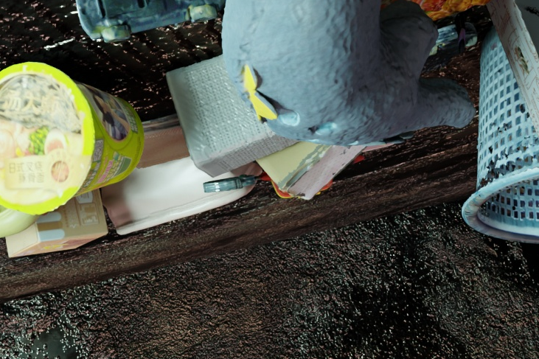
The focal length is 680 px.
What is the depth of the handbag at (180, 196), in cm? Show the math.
Edges: (105, 209), (257, 164)
Real size across the view ≈ 21.5 cm
Size in the image = √((257 - 105)² + (209 - 164)²) = 159 px
Depth = focal length · real size / size in the image = 680 · 21.5 / 159 = 91.9 cm
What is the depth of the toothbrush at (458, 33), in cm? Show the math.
Edges: (458, 12), (458, 53)
Real size across the view ≈ 3.1 cm
Size in the image = 53 - 12 = 41 px
Depth = focal length · real size / size in the image = 680 · 3.1 / 41 = 51.4 cm
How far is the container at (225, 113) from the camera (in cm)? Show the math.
Edges: (205, 60), (248, 163)
Real size across the view ≈ 9.9 cm
Size in the image = √((248 - 205)² + (163 - 60)²) = 112 px
Depth = focal length · real size / size in the image = 680 · 9.9 / 112 = 60.1 cm
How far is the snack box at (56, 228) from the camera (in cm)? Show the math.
Edges: (7, 252), (104, 210)
Real size across the view ≈ 12.4 cm
Size in the image = √((104 - 7)² + (252 - 210)²) = 106 px
Depth = focal length · real size / size in the image = 680 · 12.4 / 106 = 79.5 cm
